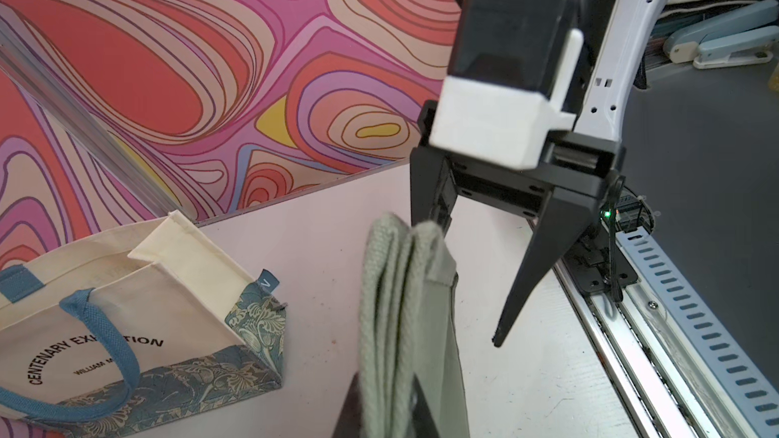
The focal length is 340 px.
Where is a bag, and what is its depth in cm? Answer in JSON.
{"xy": [108, 338], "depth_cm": 34.7}
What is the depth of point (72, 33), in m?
0.553
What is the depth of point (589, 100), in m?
0.391
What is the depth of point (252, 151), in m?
0.729
